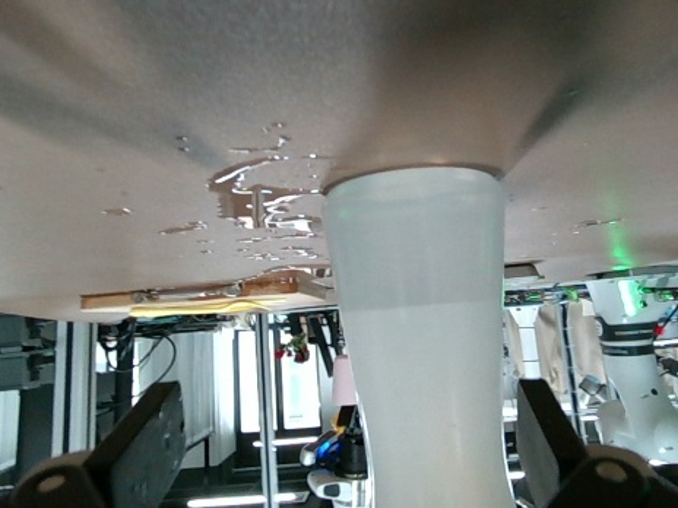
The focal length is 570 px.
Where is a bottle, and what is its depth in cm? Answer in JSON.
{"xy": [417, 326], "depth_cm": 18.6}
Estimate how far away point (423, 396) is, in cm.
18.2
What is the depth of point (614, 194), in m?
0.28
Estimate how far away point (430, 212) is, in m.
0.19
